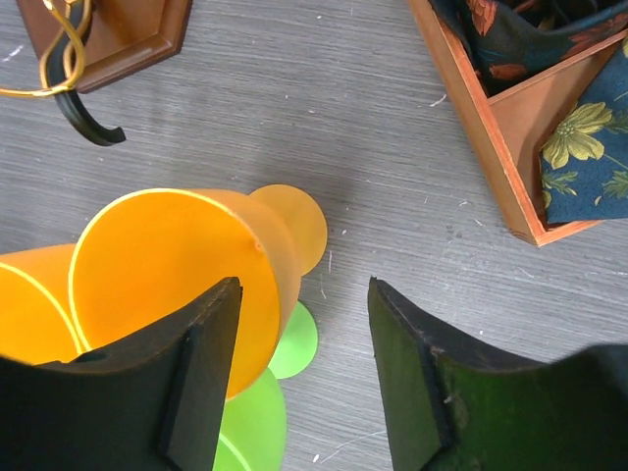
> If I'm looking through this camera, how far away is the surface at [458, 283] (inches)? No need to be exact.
11
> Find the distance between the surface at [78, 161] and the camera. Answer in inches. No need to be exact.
13
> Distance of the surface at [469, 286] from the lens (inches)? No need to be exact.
11
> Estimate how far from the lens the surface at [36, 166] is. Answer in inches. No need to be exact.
13
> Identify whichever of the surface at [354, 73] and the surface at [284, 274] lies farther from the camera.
surface at [354, 73]
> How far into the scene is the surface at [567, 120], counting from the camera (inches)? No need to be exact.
9
